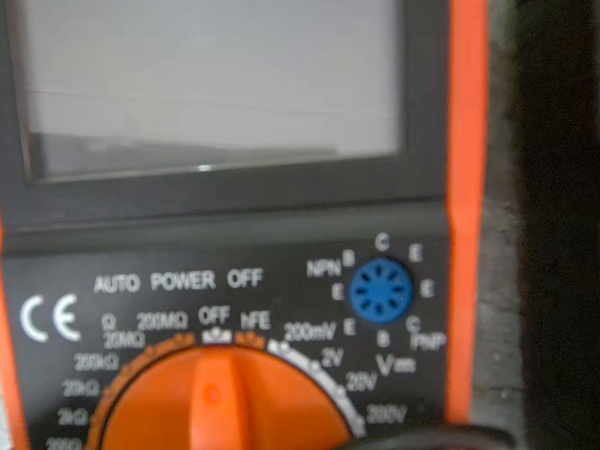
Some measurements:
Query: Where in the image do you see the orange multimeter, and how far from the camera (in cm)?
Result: (215,104), 6.3cm
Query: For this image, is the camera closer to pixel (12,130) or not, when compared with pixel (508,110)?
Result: Yes
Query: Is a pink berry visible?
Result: No
